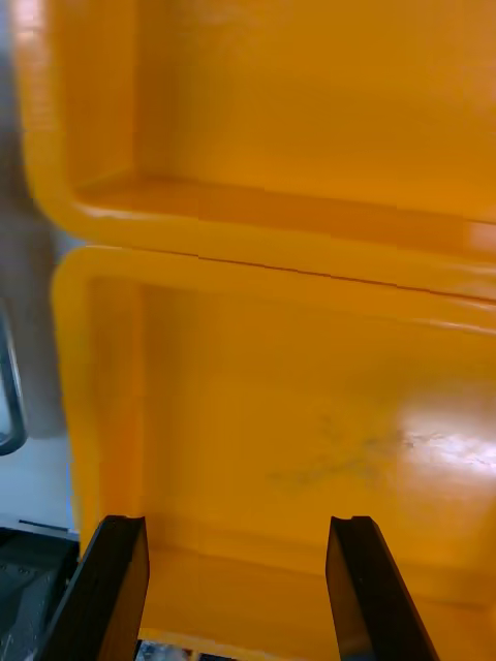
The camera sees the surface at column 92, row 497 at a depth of 239 mm.
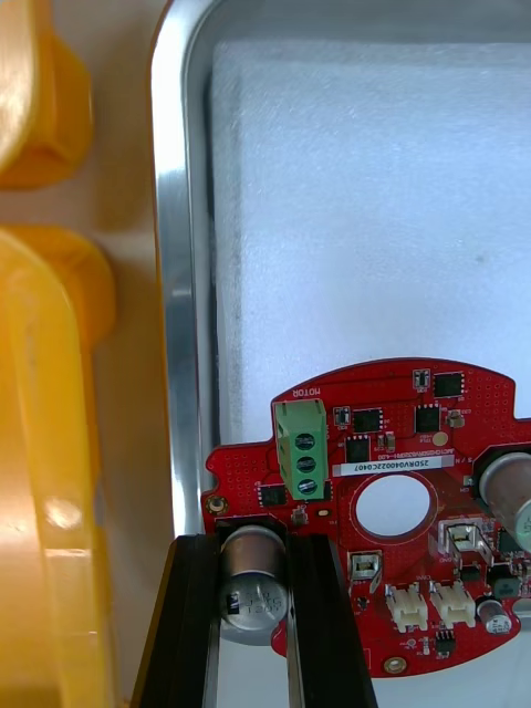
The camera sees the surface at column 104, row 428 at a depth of 185 mm.
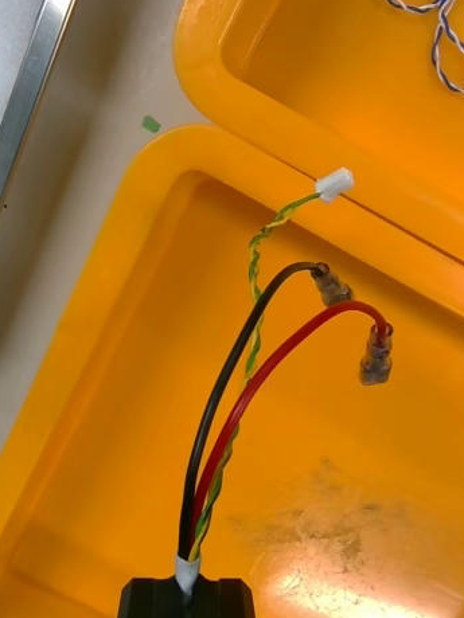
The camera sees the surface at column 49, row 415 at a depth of 210 mm.
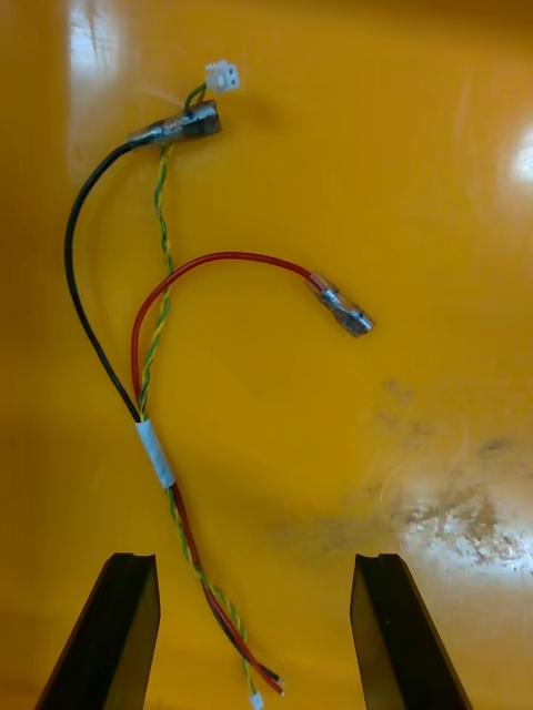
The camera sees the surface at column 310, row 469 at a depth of 138 mm.
